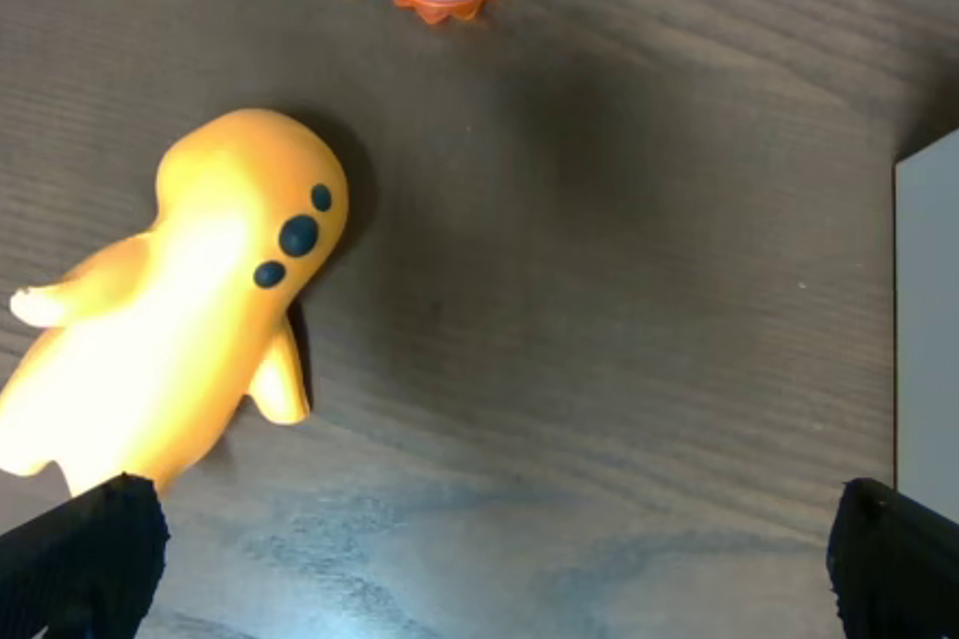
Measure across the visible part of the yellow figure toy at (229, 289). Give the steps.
Real span ~ 12.9 cm
Endpoints: (32, 475), (346, 181)
Span in the image = sqrt((346 - 32)**2 + (475 - 181)**2) = 430 px
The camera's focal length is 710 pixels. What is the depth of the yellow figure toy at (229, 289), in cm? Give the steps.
Distance from the camera = focal length * real span / span in the image = 710 * 12.9 / 430 = 21.3 cm
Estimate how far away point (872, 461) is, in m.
0.275
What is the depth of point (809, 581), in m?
0.264
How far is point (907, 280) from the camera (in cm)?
27.8
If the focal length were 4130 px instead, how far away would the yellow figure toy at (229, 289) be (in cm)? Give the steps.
Distance from the camera = focal length * real span / span in the image = 4130 * 12.9 / 430 = 123.9 cm
